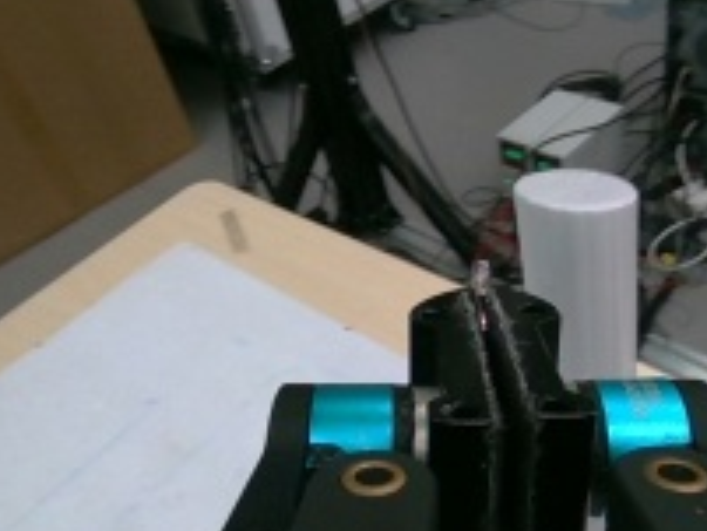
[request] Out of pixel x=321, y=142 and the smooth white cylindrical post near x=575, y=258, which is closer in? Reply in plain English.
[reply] It looks like the smooth white cylindrical post near x=575, y=258 is nearer.
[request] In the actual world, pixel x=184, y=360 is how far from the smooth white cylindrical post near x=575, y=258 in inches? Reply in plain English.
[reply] Around 16.7 inches, point to point.
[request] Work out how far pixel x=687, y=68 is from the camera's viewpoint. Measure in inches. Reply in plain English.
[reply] I'd estimate 57.9 inches.
